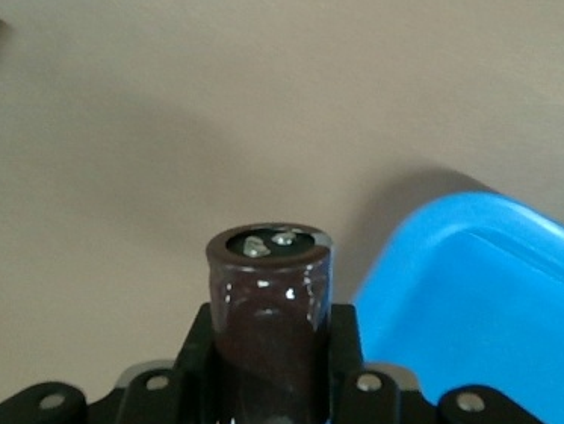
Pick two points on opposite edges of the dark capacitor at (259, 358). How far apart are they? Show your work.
True size ≈ 2.4 cm
Endpoints: (221, 358), (327, 358)
Apparent size = 327 − 221 = 106 px
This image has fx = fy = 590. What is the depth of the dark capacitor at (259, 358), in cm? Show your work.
Depth = focal length × true size / apparent size = 590 × 2.4 / 106 = 13.4 cm
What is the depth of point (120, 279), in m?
0.273
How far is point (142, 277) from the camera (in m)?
0.272
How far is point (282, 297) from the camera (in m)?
0.126
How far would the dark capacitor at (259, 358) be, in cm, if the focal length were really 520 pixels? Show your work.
Depth = focal length × true size / apparent size = 520 × 2.4 / 106 = 11.8 cm
